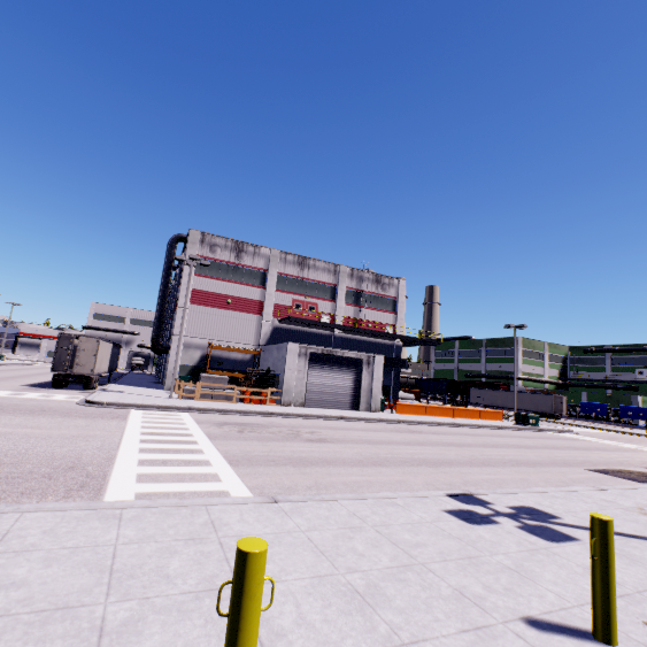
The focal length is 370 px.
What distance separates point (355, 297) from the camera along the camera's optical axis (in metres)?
41.4

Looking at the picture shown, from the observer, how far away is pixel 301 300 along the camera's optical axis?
3830 cm

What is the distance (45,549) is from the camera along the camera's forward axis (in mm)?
4325

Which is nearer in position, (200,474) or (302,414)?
(200,474)

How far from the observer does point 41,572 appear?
3875 mm

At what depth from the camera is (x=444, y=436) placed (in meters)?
22.4

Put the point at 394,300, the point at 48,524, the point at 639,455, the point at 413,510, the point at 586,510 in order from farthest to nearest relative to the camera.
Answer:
1. the point at 394,300
2. the point at 639,455
3. the point at 586,510
4. the point at 413,510
5. the point at 48,524

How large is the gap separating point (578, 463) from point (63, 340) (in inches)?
1243

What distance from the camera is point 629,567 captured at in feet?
19.3

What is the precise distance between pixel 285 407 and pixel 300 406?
173cm

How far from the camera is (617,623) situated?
432cm

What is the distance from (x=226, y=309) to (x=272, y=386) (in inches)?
380

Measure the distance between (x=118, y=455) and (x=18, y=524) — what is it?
5.31 meters

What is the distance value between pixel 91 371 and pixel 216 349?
10549mm

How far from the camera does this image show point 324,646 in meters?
3.35

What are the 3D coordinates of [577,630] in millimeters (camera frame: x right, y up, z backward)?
(2685, -3258, -4092)

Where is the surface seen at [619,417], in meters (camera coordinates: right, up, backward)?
(50.84, -16.22, -65.92)

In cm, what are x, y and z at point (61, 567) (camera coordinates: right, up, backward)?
(-292, -271, -402)

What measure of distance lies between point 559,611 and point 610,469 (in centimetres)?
1606

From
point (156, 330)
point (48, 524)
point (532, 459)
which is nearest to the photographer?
point (48, 524)

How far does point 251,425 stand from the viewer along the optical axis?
59.2ft

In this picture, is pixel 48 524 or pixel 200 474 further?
pixel 200 474
